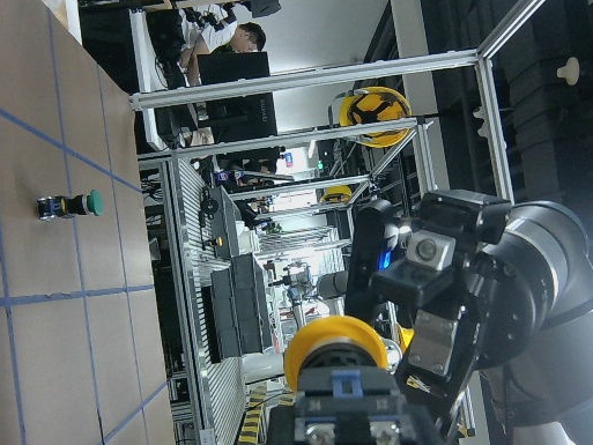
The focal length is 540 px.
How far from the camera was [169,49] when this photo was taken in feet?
7.397

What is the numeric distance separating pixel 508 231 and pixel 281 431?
0.239 meters

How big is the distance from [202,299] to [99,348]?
1.120m

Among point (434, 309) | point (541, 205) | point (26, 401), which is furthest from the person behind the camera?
point (26, 401)

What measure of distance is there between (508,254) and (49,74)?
81.3cm

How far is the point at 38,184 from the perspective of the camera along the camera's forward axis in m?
0.767

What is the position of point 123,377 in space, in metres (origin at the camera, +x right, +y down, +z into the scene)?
(-0.322, 0.288, 0.990)

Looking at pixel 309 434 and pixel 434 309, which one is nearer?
pixel 309 434

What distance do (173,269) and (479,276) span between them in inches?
67.53

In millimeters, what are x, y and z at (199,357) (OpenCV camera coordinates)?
(-342, 477, 1877)

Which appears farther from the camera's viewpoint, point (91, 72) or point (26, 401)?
point (91, 72)

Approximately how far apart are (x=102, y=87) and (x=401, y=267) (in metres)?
1.072

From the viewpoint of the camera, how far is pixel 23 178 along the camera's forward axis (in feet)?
2.376

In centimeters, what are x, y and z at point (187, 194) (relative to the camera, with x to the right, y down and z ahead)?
(-41.7, -10.6, 207.3)

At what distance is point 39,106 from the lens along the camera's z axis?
81.6cm

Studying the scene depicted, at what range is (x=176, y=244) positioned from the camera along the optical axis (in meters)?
1.908

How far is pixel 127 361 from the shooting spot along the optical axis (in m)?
1.036

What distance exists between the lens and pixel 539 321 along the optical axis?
0.302m

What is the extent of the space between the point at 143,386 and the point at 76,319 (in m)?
0.350

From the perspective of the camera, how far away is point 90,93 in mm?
1071

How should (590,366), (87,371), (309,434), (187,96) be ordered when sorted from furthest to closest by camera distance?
(187,96) → (87,371) → (590,366) → (309,434)

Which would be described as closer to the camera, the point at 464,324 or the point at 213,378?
the point at 464,324

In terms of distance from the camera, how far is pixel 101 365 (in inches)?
35.13
